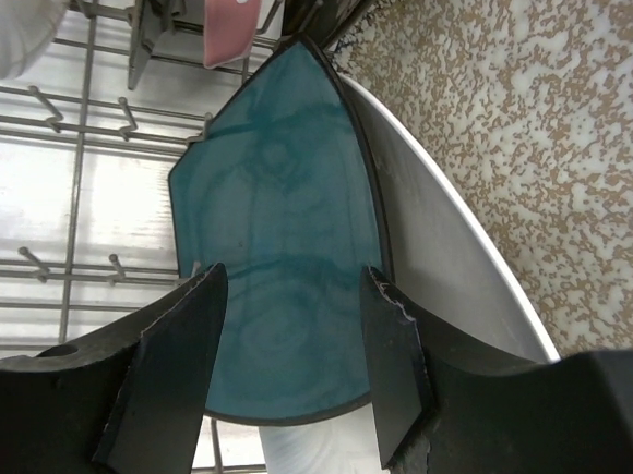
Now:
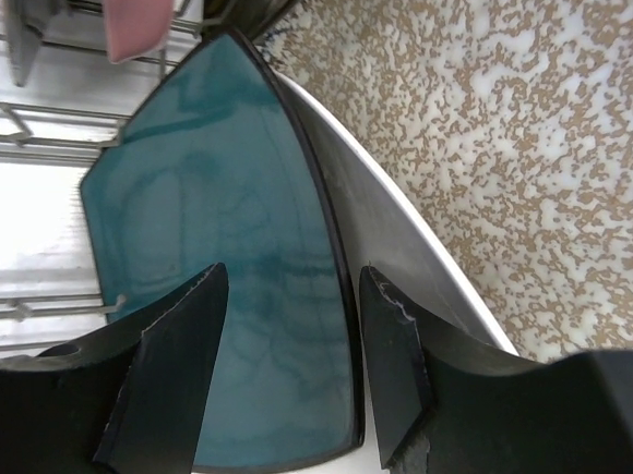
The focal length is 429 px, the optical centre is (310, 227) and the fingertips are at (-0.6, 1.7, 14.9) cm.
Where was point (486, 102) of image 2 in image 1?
[524, 98]
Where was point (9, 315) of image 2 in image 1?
[103, 281]
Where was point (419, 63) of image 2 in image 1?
[467, 67]
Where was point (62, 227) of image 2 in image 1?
[151, 212]
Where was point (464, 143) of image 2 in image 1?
[504, 136]
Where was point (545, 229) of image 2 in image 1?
[575, 211]
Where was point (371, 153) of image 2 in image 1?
[424, 148]
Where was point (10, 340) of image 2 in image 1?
[102, 303]
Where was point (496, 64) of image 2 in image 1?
[533, 64]
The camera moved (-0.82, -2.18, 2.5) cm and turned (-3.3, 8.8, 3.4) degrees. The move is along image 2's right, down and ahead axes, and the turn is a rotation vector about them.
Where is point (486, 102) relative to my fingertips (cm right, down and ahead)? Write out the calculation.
In image 1: (524, 98)
Lens distortion: small
Corrected for the turn = (524, 98) rotated by (3.3, -8.8, -3.4) degrees = (442, 69)
Disparity in x = 442 − 486 = -44 px
Pixels from centre = 442 − 310 = 132 px
Depth = (focal length × move right − pixels from centre × move ahead) / disparity = (429 × (-0.82) − 132 × 2.5) / (-44) = (-351.78 − 330) / (-44) = -681.78 / (-44) = 15.5 cm
Right of the camera = (x − centre x) × depth / focal length = (486 − 310) × 15.5 / 429 = 6.4 cm
Down from the camera = (y − centre y) × depth / focal length = (102 − 227) × 15.5 / 429 = -4.5 cm
From the fingertips = (right, down, depth) − fingertips = (6.4, -4.5, 15.5) − (-0.6, 1.7, 14.9) = (7.0, -6.2, 0.6) cm
Between the fingers? no
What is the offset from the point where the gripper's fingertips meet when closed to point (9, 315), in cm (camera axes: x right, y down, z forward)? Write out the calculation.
In image 1: (103, 281)
Lens distortion: small
Corrected for the turn = (103, 281) rotated by (3.3, -8.8, -3.4) degrees = (20, 275)
Disparity in y = 275 − 315 = -40 px
Pixels from centre = 275 − 227 = 48 px
Depth = (focal length × move down − pixels from centre × move ahead) / disparity = (429 × (-2.18) − 48 × 2.5) / (-40) = (-935.22 − 120) / (-40) = -1055.22 / (-40) = 26.4 cm
Right of the camera ≈ -18.8 cm
Down from the camera ≈ 5.5 cm
From the fingertips = (right, down, depth) − fingertips = (-18.8, 5.5, 26.4) − (-0.6, 1.7, 14.9) = (-18.2, 3.8, 11.5) cm
Between the fingers? no
